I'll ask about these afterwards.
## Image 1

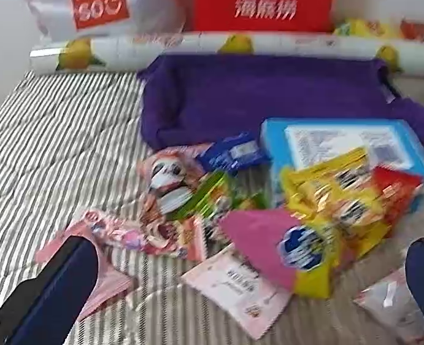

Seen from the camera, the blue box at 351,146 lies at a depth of 13.3 inches.
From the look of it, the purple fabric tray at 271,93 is 20.2 inches from the camera.
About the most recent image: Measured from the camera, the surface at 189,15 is 24.3 inches away.
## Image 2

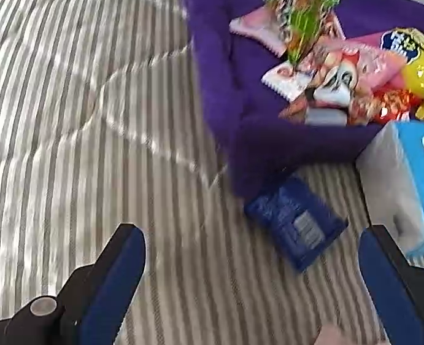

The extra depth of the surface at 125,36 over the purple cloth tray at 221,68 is 1.9 inches.
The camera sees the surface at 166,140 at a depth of 10.1 inches.
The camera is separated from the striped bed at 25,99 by 9.5 inches.
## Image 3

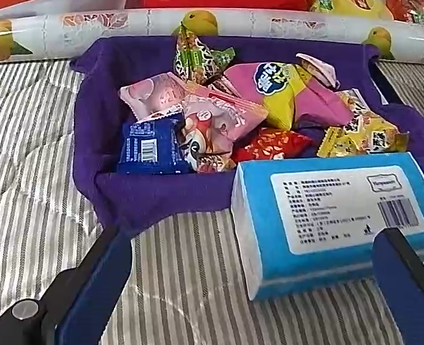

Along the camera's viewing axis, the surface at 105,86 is 13.7 inches out.
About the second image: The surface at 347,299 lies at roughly 9.0 inches from the camera.
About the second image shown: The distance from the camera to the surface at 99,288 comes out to 3.4 inches.
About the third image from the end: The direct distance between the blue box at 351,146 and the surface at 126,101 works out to 12.3 inches.
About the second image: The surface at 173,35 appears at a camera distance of 11.9 inches.
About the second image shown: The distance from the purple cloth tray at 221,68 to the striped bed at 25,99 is 5.5 inches.
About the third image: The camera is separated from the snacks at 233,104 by 12.1 inches.
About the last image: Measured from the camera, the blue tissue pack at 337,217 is 9.8 inches away.
